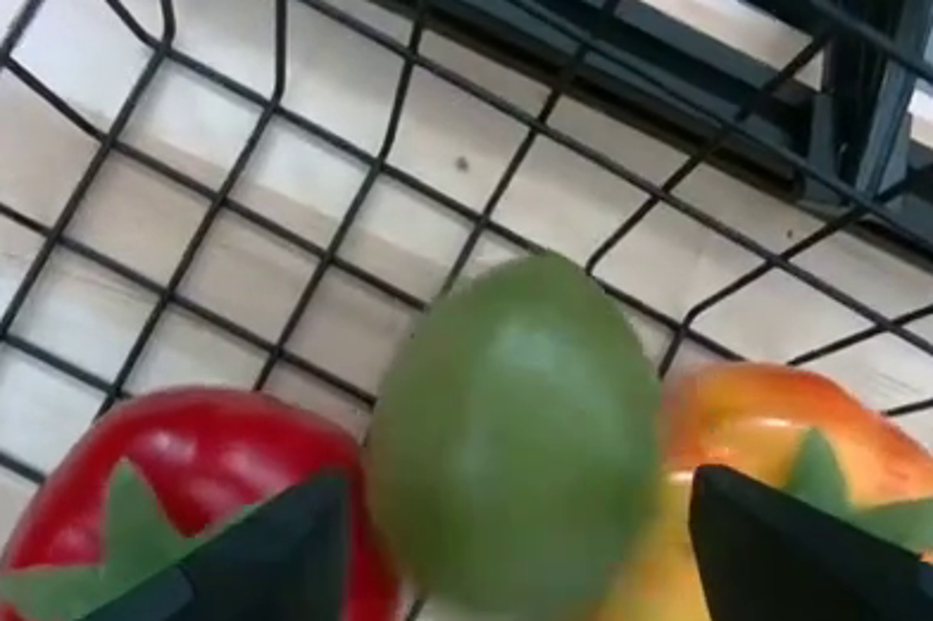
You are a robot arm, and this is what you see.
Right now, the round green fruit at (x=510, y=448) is 1.0 cm from the gripper tips.
